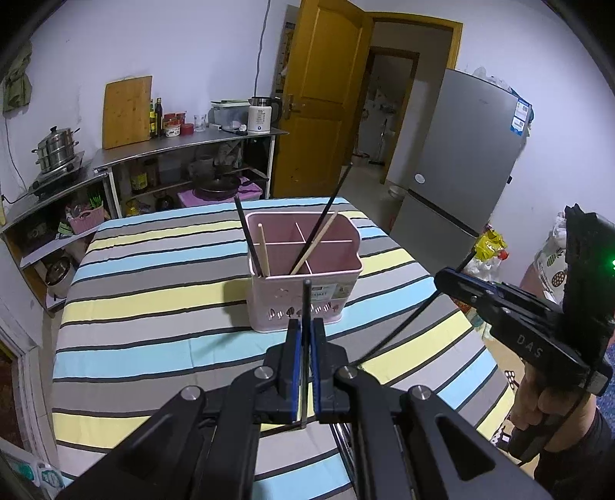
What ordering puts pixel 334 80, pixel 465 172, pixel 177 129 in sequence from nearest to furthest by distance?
pixel 465 172, pixel 177 129, pixel 334 80

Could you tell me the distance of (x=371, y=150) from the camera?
359.1cm

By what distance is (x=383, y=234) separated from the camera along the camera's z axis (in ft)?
1.870

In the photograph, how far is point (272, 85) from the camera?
147.5 centimetres

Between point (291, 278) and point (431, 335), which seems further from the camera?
point (431, 335)

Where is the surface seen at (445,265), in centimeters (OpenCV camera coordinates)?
(80.0, 0.9, 117.1)

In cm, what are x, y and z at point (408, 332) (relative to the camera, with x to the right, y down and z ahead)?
(17.6, 11.5, 36.1)

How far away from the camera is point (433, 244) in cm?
118.0

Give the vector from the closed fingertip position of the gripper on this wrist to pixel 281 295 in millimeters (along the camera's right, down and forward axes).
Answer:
(-27, 3, 158)

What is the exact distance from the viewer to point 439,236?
3.729ft

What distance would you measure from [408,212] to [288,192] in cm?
99.6

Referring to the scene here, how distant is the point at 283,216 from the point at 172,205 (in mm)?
1448

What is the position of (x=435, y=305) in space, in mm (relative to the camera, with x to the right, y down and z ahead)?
(257, 80, 409)

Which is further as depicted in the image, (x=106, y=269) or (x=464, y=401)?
(x=106, y=269)

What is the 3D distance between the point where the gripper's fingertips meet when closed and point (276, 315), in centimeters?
19.2

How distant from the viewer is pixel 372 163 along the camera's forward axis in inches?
144.30

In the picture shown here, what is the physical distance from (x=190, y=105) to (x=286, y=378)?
5.643 ft

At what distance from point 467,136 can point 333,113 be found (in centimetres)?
116.3

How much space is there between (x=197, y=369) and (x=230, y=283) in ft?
0.525

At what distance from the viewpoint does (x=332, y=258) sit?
1.083ft

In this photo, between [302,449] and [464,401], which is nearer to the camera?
[302,449]

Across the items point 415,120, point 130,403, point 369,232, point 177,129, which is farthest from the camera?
point 415,120

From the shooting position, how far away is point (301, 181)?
6.221 ft

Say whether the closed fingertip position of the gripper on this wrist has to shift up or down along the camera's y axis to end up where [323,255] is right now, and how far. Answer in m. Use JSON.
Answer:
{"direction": "up", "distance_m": 0.046}

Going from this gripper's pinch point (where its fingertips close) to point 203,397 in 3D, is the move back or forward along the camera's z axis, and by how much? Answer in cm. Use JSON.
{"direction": "back", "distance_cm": 6.8}

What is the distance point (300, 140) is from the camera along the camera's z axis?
1.612 meters

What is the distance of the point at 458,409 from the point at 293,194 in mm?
1888
